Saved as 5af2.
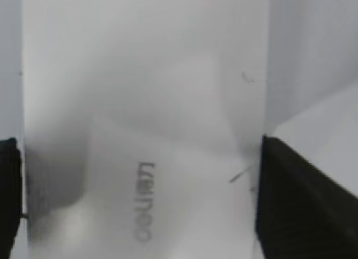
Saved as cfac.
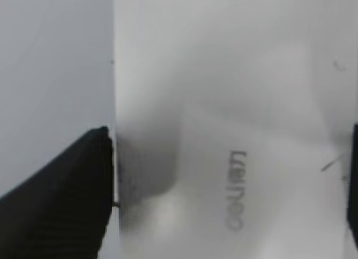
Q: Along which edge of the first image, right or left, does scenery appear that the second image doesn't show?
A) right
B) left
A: A)
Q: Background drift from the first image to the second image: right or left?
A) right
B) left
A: A)
